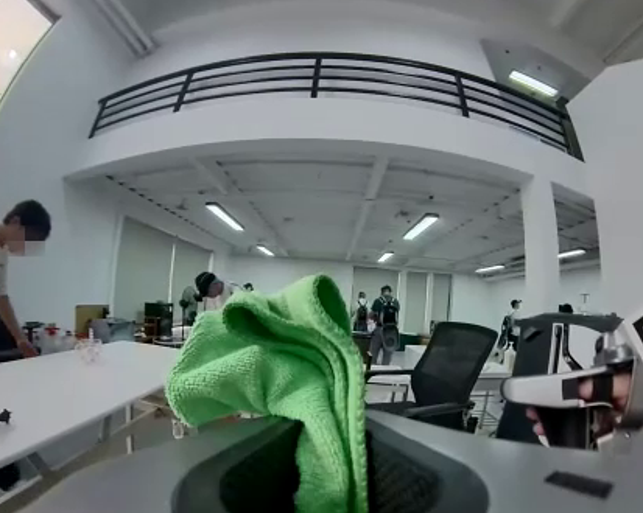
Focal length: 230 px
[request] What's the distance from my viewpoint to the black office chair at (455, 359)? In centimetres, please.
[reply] Around 105.6 centimetres.
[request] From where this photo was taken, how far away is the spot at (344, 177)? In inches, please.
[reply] Around 119.4 inches.
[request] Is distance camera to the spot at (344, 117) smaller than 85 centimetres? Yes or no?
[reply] No.
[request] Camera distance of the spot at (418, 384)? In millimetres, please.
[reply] Around 1208 millimetres.
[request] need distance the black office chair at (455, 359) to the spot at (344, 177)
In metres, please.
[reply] Around 2.542 metres.
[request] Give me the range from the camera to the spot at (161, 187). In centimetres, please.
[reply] Around 331.7 centimetres.
